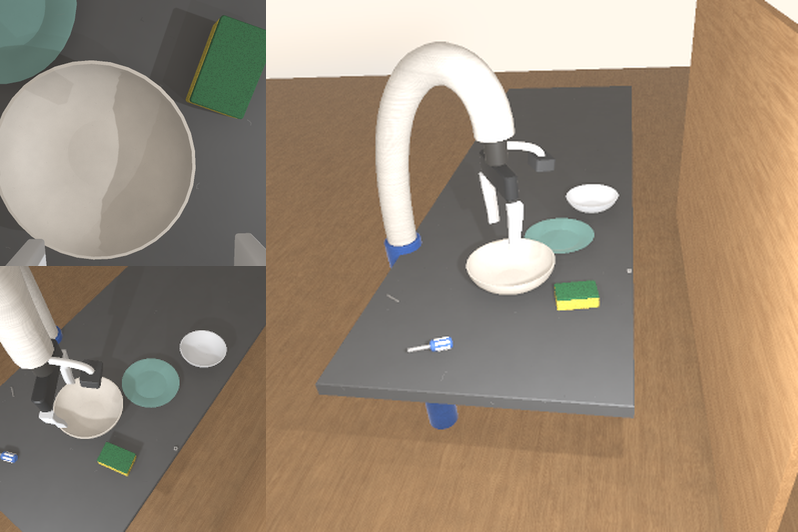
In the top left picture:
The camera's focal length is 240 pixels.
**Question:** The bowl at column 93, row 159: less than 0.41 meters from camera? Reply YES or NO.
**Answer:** YES

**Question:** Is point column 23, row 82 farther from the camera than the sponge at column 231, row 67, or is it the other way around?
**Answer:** point column 23, row 82

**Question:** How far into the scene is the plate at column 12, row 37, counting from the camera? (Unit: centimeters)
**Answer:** 26.2 centimeters

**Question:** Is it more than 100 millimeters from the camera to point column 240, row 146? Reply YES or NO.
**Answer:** YES

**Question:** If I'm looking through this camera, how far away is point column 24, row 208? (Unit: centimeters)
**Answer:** 25.1 centimeters

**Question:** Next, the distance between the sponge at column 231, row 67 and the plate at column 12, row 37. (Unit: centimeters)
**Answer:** 22.9 centimeters

